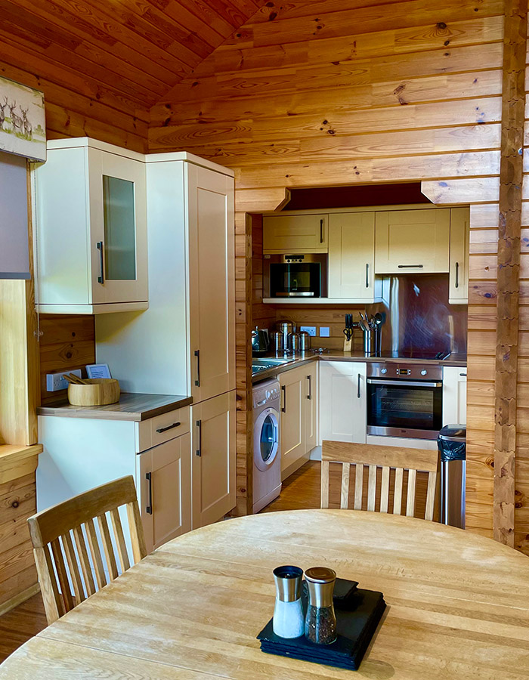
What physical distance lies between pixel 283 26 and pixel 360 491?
272 centimetres

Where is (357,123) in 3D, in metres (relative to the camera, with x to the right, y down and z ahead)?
(0.52, -1.21, 3.64)

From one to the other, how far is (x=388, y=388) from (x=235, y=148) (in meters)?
2.37

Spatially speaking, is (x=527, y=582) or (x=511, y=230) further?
(x=511, y=230)

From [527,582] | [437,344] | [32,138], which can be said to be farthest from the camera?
[437,344]

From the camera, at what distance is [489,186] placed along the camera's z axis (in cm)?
342

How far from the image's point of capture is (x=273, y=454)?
4.51m

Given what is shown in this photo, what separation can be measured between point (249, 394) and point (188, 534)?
2.17 metres

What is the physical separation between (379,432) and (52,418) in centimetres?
296

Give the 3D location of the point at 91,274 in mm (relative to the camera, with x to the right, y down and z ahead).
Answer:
(-806, -304, 3027)

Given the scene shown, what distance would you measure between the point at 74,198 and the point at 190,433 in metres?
1.35

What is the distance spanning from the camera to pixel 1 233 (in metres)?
2.91

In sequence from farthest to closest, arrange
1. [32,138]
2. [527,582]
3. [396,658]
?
[32,138]
[527,582]
[396,658]

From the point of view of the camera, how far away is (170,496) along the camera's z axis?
3.30m

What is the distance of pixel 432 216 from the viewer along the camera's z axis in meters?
5.22

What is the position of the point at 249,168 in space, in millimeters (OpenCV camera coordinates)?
(-89, -1033, 3932)

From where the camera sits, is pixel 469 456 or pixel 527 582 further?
pixel 469 456

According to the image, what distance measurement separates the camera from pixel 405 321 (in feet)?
19.0

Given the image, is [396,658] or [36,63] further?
[36,63]

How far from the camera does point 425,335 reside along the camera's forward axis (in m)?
5.73

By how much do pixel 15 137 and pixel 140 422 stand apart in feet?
4.55

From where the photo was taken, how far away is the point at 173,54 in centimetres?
370

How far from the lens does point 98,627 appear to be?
1.40 meters
